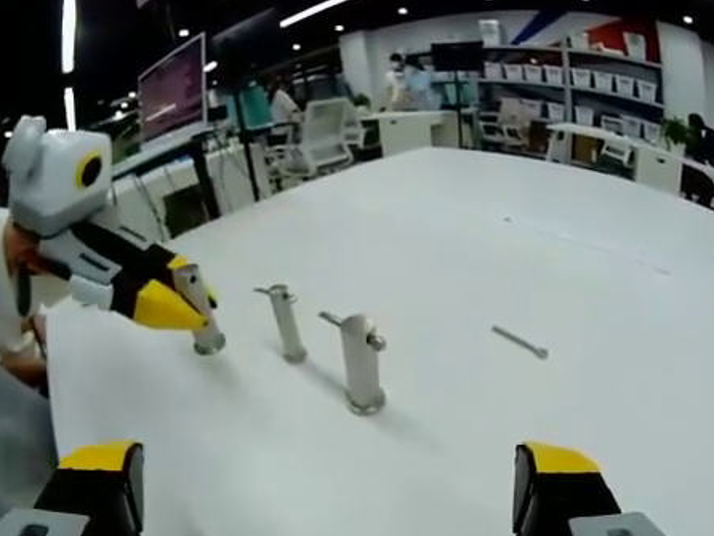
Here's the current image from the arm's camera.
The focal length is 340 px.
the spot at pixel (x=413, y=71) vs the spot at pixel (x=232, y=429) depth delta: 150.3 in
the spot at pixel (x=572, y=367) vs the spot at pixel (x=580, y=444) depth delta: 2.2 in
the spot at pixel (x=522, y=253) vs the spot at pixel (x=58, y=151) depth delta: 9.2 in
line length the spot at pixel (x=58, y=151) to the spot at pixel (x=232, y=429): 8.6 in
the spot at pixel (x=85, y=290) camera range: 6.4 in
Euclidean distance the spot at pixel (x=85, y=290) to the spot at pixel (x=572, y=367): 13.5 in
